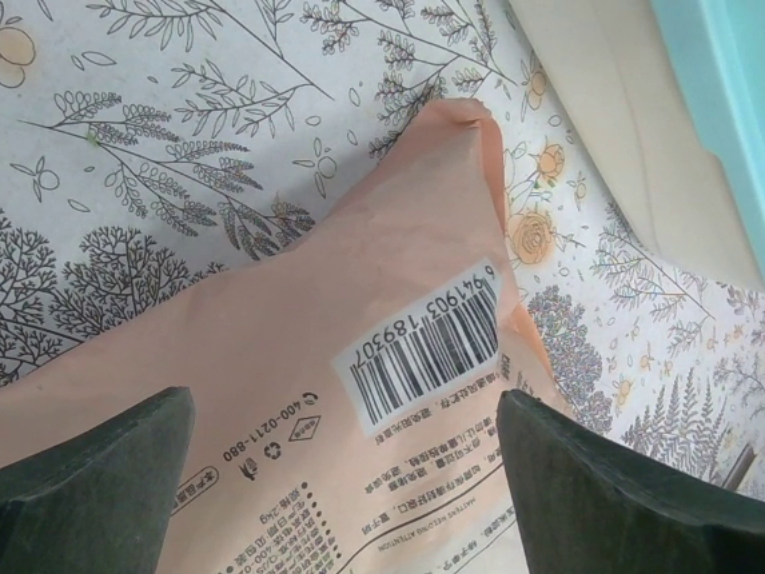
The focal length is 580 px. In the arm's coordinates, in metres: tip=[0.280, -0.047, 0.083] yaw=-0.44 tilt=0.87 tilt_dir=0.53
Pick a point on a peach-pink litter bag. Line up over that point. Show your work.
Peach-pink litter bag: at (345, 350)
Going straight down, the gripper lands at: (300, 376)
Offset right in the picture ~ 0.014 m
Offset up in the picture ~ 0.007 m
Picture right, in the arm's axes = (cos(yaw), sin(yaw)) = (cos(-0.44), sin(-0.44)) = (0.905, -0.426)
Picture up, in the arm's axes = (-sin(yaw), cos(yaw)) = (0.426, 0.905)
Move = offset right * picture right + offset up * picture up = 0.014 * (0.905, -0.426) + 0.007 * (0.426, 0.905) = (0.016, 0.000) m
New position = tip + move = (0.280, -0.047) + (0.016, 0.000) = (0.296, -0.047) m
Distance to move = sqrt(0.016**2 + 0.000**2) = 0.016 m
Lined up before moving (within 0.02 m)? 0.016 < 0.02, so yes
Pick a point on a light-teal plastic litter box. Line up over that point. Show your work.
Light-teal plastic litter box: at (738, 100)
Going straight down, the gripper lands at: (300, 376)
Offset right in the picture ~ 0.146 m
Offset up in the picture ~ 0.086 m
Picture right, in the arm's axes = (cos(yaw), sin(yaw)) = (cos(-0.44), sin(-0.44)) = (0.905, -0.426)
Picture up, in the arm's axes = (-sin(yaw), cos(yaw)) = (0.426, 0.905)
Move = offset right * picture right + offset up * picture up = 0.146 * (0.905, -0.426) + 0.086 * (0.426, 0.905) = (0.169, 0.016) m
New position = tip + move = (0.280, -0.047) + (0.169, 0.016) = (0.449, -0.031) m
Distance to move = sqrt(0.169**2 + 0.016**2) = 0.170 m
Lined up before moving (within 0.02 m)? 0.170 >= 0.02, so no
